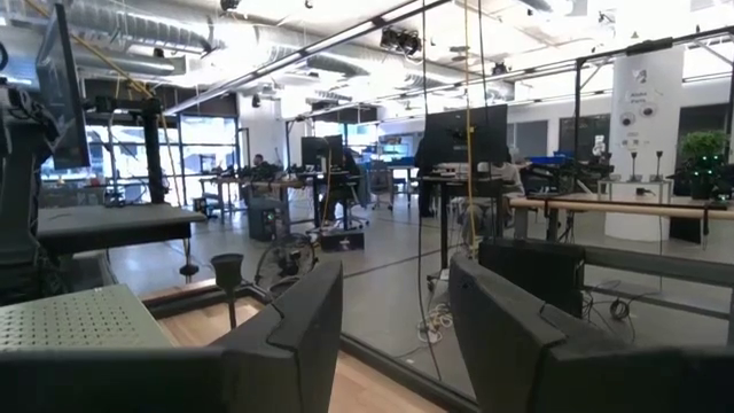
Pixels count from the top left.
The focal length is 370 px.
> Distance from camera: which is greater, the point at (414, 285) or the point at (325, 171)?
point at (325, 171)
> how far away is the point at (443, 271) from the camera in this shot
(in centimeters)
329
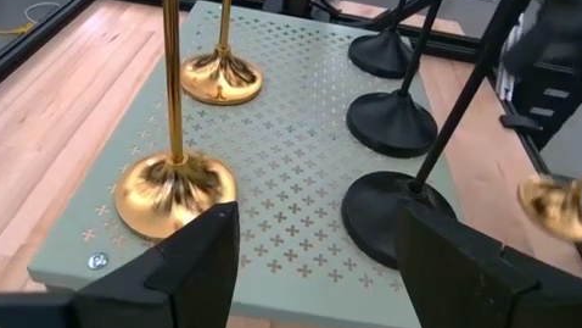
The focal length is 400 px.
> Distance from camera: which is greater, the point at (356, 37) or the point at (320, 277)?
point at (356, 37)
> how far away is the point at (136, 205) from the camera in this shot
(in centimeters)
21
